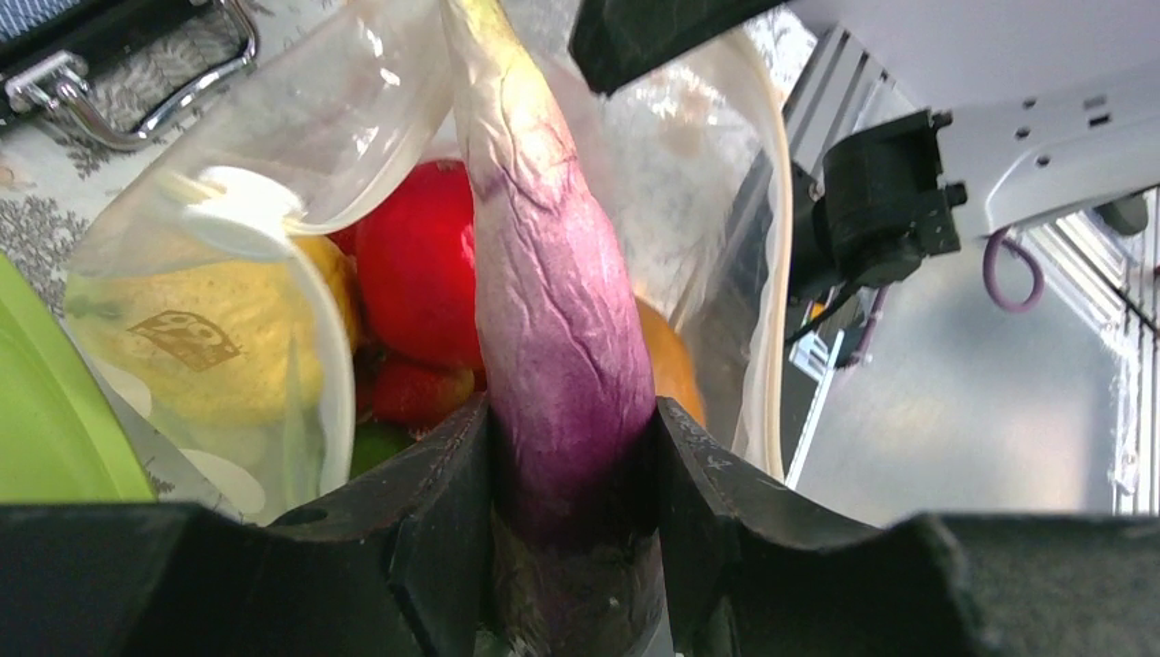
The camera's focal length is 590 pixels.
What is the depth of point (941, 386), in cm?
52.1
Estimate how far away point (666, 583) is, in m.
0.128
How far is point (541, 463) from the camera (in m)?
0.119
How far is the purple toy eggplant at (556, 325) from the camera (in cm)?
11.6
